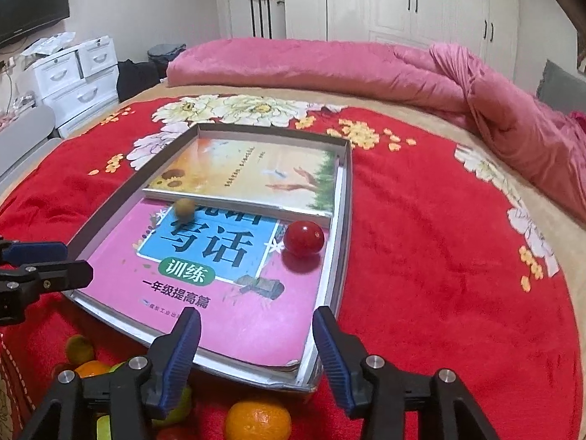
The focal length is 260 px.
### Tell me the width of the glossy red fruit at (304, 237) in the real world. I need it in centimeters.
3.2 centimeters

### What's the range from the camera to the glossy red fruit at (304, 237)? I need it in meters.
0.194 meters

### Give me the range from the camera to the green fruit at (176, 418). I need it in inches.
4.7 inches

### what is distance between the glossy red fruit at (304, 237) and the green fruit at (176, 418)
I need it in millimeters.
155 millimeters

